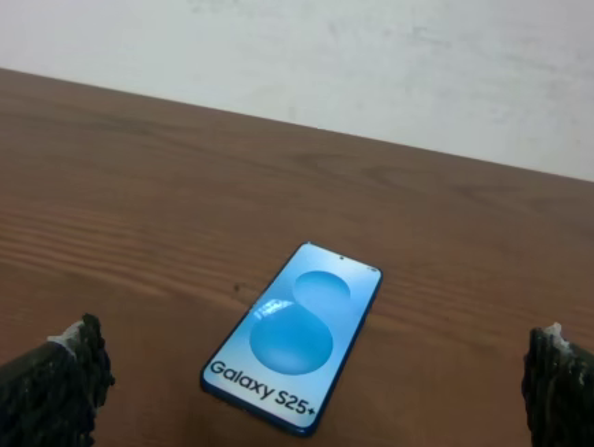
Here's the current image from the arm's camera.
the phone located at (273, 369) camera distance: 27 cm
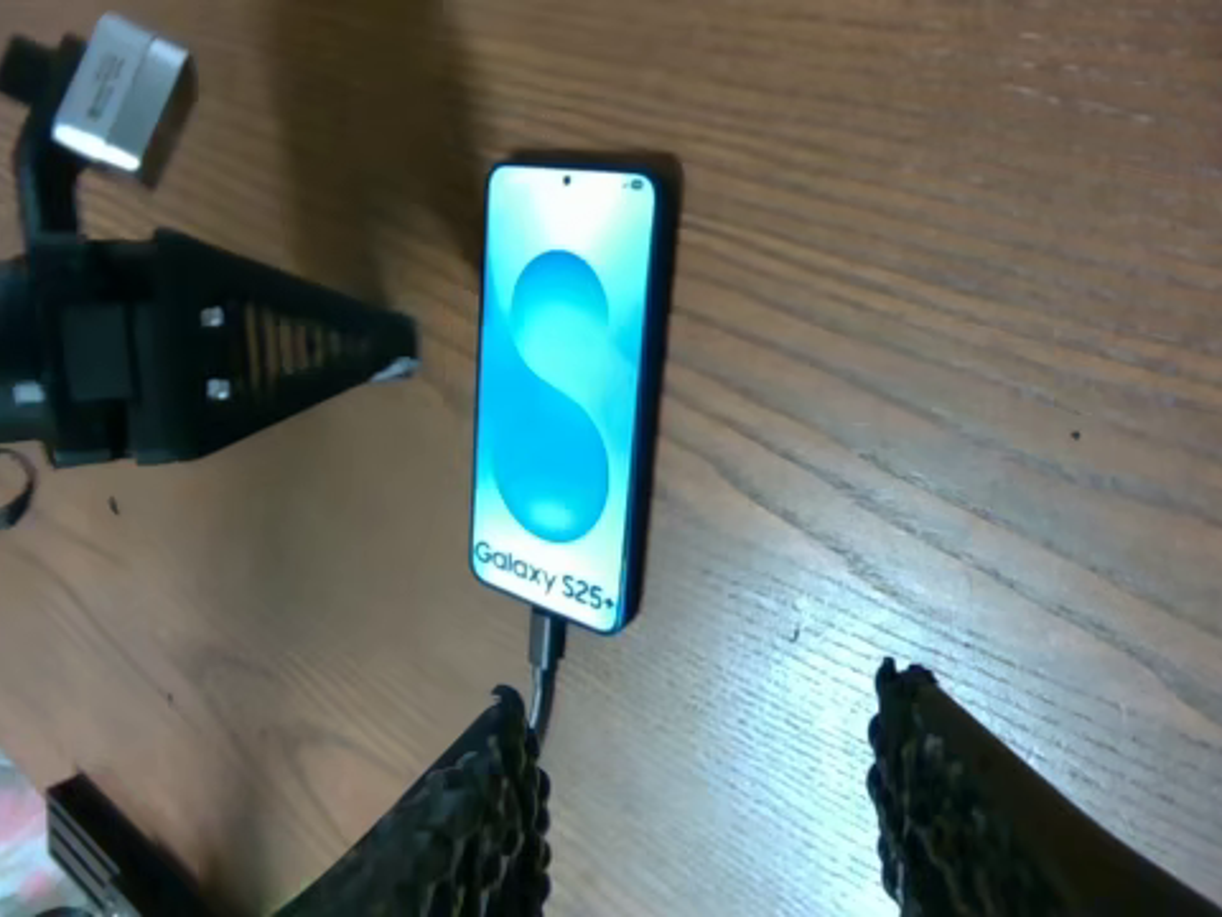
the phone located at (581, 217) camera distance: 27 cm
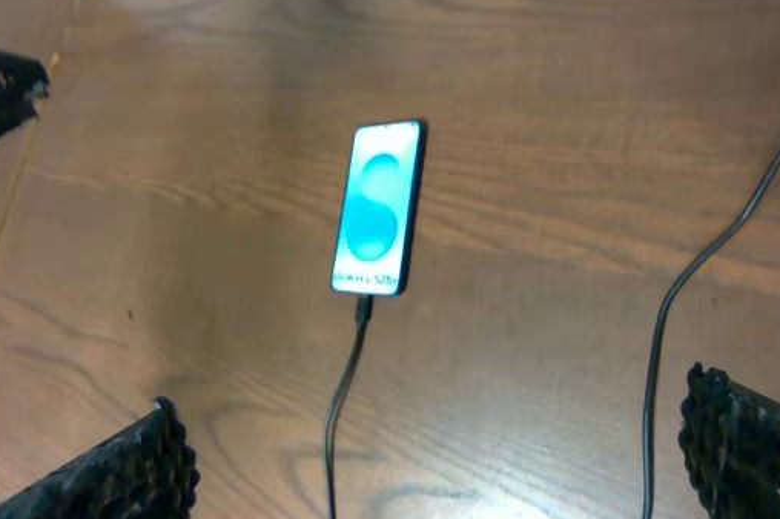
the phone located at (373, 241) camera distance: 44 cm
